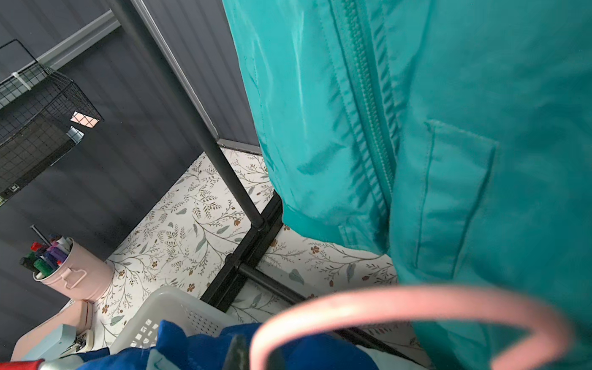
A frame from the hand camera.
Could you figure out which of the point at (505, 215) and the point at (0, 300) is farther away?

The point at (0, 300).

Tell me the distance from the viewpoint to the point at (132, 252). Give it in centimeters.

62.5 centimetres.

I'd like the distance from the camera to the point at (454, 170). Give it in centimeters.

12.7 centimetres.

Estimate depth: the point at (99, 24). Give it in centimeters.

56.6 centimetres.

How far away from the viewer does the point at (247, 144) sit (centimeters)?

78.9 centimetres.

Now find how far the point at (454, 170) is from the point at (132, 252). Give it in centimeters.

69.1 centimetres.

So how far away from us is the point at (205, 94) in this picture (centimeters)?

74.6 centimetres.

